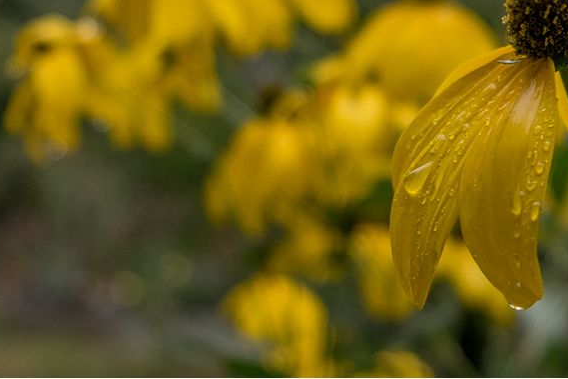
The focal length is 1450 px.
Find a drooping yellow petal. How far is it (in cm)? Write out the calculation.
Position in the image: (436, 172)
Endpoints: (402, 288), (484, 64)
Apparent size = sqrt((484 - 402)**2 + (288 - 64)**2) = 239 px
Actual size ~ 4.2 cm
Distance = focal length * actual size / apparent size = 1450 * 4.2 / 239 = 25.5 cm
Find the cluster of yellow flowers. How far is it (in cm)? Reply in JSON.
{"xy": [194, 3], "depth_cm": 45.7}
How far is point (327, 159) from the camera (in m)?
0.45
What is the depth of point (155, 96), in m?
0.48
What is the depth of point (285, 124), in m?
0.47
